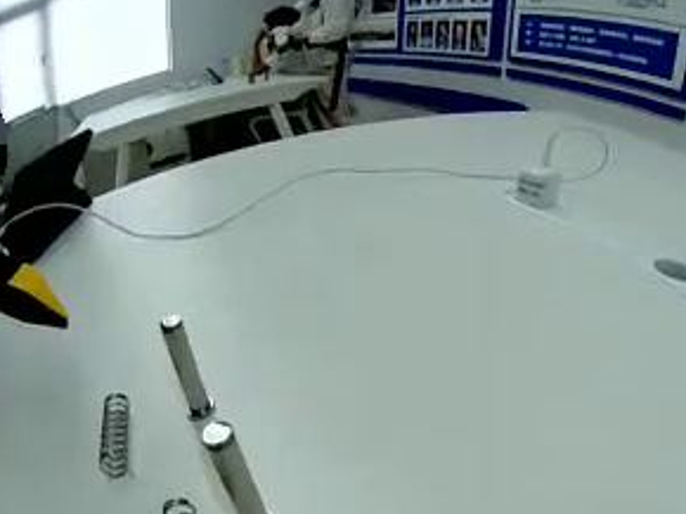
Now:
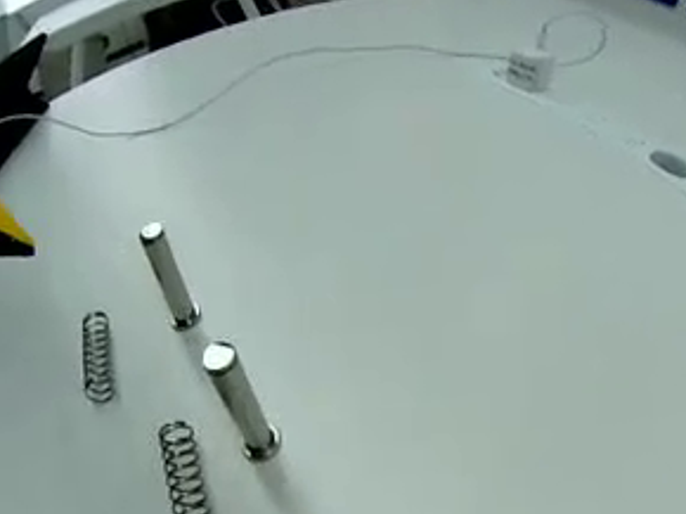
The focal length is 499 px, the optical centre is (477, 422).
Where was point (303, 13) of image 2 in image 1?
[333, 134]
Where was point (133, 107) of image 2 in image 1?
[171, 213]
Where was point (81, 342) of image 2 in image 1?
[101, 419]
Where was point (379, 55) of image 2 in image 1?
[400, 176]
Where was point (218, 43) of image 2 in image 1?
[253, 158]
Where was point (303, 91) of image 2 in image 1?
[327, 208]
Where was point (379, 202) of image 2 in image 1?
[391, 313]
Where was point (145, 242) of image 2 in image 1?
[165, 330]
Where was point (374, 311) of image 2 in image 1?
[379, 412]
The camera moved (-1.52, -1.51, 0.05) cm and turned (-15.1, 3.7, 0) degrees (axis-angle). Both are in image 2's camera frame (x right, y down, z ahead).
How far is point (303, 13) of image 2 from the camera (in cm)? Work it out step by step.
Same point in image 1: (333, 134)
Lens distortion: too large to triangulate
Estimated depth: about 55.4 cm
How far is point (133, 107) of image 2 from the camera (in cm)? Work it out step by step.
Same point in image 1: (171, 213)
Lens distortion: too large to triangulate
Estimated depth: about 35.8 cm
